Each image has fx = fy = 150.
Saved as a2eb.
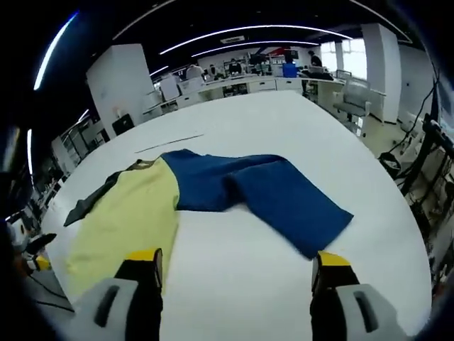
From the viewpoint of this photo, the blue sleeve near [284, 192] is 0.203 meters away.
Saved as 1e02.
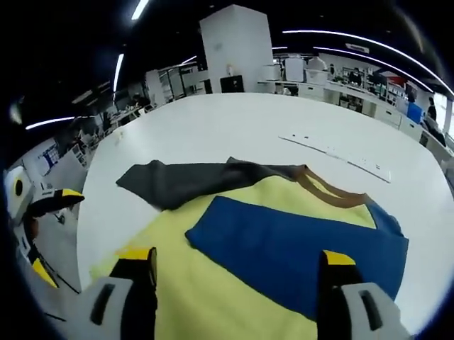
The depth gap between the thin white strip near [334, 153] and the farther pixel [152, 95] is 3.932 meters.
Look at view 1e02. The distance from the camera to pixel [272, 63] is 2.206 meters.
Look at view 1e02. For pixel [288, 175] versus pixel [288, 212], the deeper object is pixel [288, 175].
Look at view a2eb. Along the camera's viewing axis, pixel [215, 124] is 0.494 meters out.
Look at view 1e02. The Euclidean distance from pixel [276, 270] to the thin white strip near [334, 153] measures 0.280 meters.
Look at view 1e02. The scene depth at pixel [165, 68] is 3.956 meters.
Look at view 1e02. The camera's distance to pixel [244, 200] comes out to 0.213 meters.
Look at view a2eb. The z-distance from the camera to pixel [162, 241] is 0.181 meters.
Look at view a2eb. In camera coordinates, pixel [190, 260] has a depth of 0.159 meters.
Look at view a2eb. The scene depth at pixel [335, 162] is 0.234 meters.
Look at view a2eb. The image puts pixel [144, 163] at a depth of 0.362 meters.
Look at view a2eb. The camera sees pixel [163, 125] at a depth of 0.678 meters.
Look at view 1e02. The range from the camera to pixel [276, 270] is 0.132 meters.
